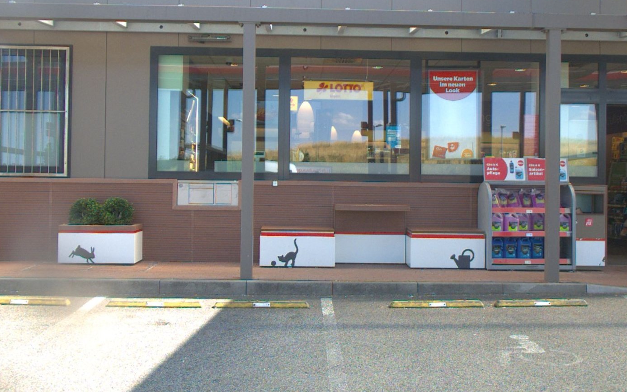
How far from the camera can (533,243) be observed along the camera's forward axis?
32.0ft

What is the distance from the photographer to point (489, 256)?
971 cm

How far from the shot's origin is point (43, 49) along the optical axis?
10.0 metres

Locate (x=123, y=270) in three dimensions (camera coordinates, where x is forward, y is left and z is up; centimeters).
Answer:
(918, 238, -89)

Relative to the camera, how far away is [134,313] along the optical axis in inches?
294

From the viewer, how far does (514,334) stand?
6.72 metres

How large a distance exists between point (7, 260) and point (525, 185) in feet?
23.7

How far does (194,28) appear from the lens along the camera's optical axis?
10.1 m

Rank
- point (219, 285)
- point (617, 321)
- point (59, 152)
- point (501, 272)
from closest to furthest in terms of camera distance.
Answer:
point (617, 321)
point (219, 285)
point (501, 272)
point (59, 152)

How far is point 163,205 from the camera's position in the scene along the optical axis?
33.3 feet

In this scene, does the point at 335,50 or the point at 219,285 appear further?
the point at 335,50

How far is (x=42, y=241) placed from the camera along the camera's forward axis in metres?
10.1

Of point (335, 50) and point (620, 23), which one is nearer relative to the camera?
point (620, 23)

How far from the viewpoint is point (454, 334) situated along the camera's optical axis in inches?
262

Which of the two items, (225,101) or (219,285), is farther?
(225,101)

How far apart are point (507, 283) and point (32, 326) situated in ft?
16.9

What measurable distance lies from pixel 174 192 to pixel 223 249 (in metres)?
1.01

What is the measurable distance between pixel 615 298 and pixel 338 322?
3.27 meters

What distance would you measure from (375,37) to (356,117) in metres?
7.19

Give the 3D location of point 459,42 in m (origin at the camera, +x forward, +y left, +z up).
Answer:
(10.24, -2.06, 2.07)

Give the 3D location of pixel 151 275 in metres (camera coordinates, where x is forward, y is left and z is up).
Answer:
(8.87, 1.95, -0.91)

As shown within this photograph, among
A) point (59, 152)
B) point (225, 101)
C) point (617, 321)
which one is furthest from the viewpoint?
point (225, 101)

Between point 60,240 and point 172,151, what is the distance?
2143 millimetres
